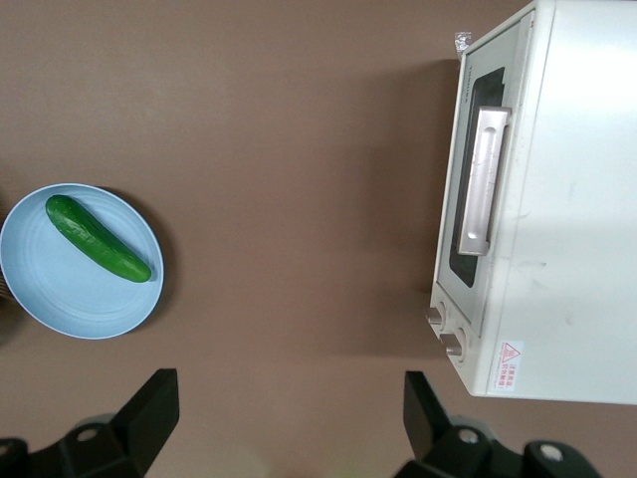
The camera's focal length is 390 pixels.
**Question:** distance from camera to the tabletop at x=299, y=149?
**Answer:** Looks like 0.517 meters.

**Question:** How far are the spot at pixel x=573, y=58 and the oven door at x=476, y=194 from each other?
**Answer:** Just about 0.127 meters.

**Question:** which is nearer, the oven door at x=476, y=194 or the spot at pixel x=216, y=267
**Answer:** That's the oven door at x=476, y=194.

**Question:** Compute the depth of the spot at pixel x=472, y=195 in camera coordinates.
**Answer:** Estimated at 0.345 meters.

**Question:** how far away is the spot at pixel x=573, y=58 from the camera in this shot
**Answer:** Maybe 0.301 meters.

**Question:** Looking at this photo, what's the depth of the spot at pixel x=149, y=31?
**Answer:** It's roughly 0.481 meters from the lens.

